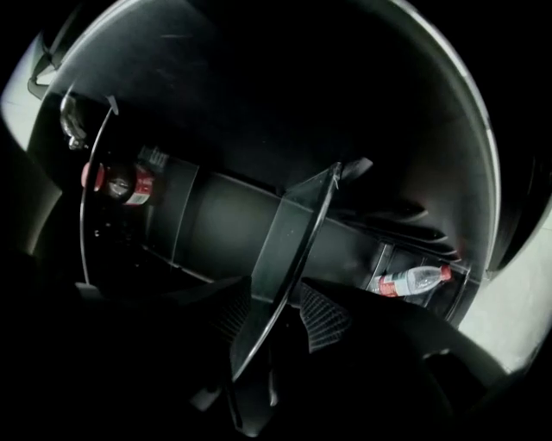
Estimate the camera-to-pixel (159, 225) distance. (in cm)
29.1
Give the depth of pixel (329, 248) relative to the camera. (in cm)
33.8
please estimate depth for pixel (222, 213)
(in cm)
30.3
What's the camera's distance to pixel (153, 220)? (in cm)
28.8
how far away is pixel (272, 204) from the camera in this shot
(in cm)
30.9
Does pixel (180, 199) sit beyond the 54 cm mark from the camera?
No.
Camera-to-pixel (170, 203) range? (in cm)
28.7
